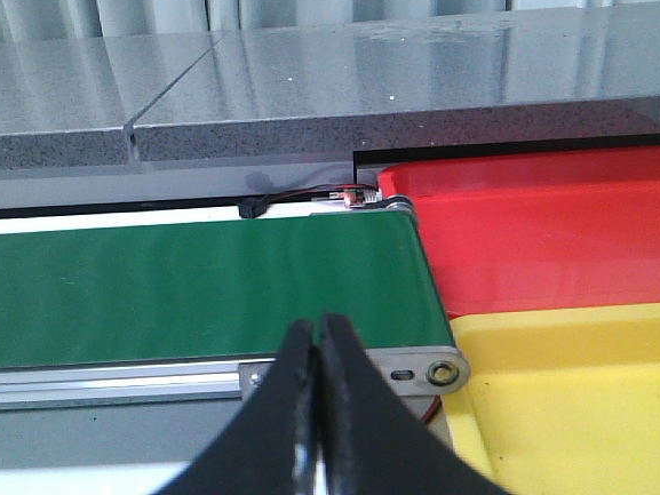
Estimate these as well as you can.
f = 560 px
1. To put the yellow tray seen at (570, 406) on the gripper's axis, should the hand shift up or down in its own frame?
down
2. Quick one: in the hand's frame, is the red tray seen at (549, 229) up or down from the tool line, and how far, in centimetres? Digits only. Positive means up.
-12.2
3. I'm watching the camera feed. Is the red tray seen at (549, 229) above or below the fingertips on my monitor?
Above.
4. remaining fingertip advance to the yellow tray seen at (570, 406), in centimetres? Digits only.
15.7
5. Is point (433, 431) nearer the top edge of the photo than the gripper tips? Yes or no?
No.
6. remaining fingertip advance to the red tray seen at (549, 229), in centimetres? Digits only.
36.0
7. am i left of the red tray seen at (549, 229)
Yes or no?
Yes.
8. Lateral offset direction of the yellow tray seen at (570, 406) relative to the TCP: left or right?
right
